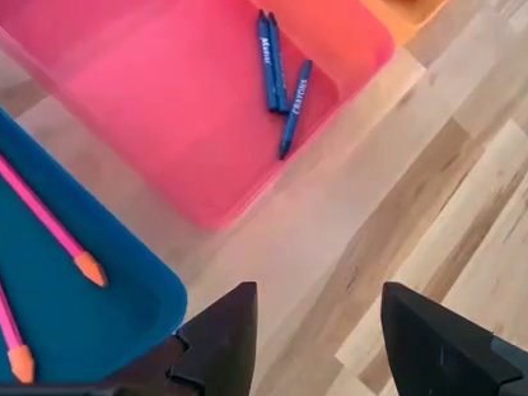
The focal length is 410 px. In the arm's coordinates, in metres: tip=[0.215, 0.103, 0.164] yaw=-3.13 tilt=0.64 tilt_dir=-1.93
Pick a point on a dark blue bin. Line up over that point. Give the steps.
Dark blue bin: at (89, 325)
Going straight down, the gripper lands at: (235, 323)
Offset right in the image ~ -0.091 m
Offset up in the image ~ -0.002 m
Image right, in the arm's axes = (cos(yaw), sin(yaw)) = (cos(-3.13), sin(-3.13)) = (-1.000, -0.012)
Image up, in the arm's axes = (-sin(yaw), cos(yaw)) = (0.012, -1.000)
Move = offset right * image right + offset up * image up = -0.091 * (-1.000, -0.012) + (-0.002) * (0.012, -1.000) = (0.091, 0.003) m
New position = tip + move = (0.215, 0.103) + (0.091, 0.003) = (0.306, 0.106) m
Length of the move = sqrt(0.091**2 + 0.003**2) = 0.091 m
Lined up already (within 0.02 m)? 0.091 >= 0.02, so no
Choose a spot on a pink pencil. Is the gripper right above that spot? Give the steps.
Pink pencil: at (87, 264)
Going straight down, the gripper lands at: (235, 323)
Offset right in the image ~ -0.095 m
Offset up in the image ~ 0.034 m
Image right, in the arm's axes = (cos(yaw), sin(yaw)) = (cos(-3.13), sin(-3.13)) = (-1.000, -0.012)
Image up, in the arm's axes = (-sin(yaw), cos(yaw)) = (0.012, -1.000)
Move = offset right * image right + offset up * image up = -0.095 * (-1.000, -0.012) + 0.034 * (0.012, -1.000) = (0.095, -0.033) m
New position = tip + move = (0.215, 0.103) + (0.095, -0.033) = (0.310, 0.070) m
Length of the move = sqrt(0.095**2 + (-0.033)**2) = 0.101 m
Lined up (within 0.02 m)? 0.101 >= 0.02, so no
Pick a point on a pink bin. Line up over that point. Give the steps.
Pink bin: at (146, 61)
Going straight down, the gripper lands at: (235, 323)
Offset right in the image ~ -0.072 m
Offset up in the image ~ 0.186 m
Image right, in the arm's axes = (cos(yaw), sin(yaw)) = (cos(-3.13), sin(-3.13)) = (-1.000, -0.012)
Image up, in the arm's axes = (-sin(yaw), cos(yaw)) = (0.012, -1.000)
Move = offset right * image right + offset up * image up = -0.072 * (-1.000, -0.012) + 0.186 * (0.012, -1.000) = (0.074, -0.185) m
New position = tip + move = (0.215, 0.103) + (0.074, -0.185) = (0.289, -0.082) m
Length of the move = sqrt(0.074**2 + (-0.185)**2) = 0.199 m
Lined up already (within 0.02 m)? 0.199 >= 0.02, so no
